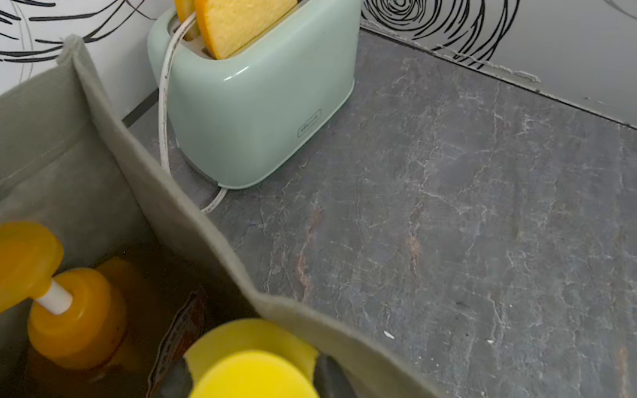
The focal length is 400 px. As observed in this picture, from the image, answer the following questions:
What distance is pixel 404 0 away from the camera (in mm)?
590

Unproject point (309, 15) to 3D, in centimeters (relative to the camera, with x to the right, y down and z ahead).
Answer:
(-0.9, -15.6, 35.3)

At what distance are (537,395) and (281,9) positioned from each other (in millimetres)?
366

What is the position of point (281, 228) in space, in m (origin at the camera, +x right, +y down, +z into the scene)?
(-0.043, 0.027, 0.428)

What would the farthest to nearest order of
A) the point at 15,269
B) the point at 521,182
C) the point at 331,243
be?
1. the point at 521,182
2. the point at 331,243
3. the point at 15,269

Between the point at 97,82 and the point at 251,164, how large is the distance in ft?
0.924

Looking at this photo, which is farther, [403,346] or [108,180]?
[403,346]

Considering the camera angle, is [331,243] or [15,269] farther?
[331,243]

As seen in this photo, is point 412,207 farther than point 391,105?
No

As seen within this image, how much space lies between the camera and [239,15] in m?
0.324

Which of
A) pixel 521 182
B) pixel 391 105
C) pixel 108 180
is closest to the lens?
pixel 108 180

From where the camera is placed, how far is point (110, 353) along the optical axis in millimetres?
169

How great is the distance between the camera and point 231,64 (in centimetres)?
31.6

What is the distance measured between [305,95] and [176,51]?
0.455 ft

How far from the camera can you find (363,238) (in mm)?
426

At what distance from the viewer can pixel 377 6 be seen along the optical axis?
621 mm

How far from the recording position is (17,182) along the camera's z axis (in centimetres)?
12.9

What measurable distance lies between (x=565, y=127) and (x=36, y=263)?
20.97 inches

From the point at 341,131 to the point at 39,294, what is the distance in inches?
15.58

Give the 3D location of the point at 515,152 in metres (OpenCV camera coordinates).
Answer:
(0.210, -0.051, 0.481)

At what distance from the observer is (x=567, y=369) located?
37.8 centimetres

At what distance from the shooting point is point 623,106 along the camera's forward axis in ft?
1.797

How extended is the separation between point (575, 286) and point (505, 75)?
11.85 inches
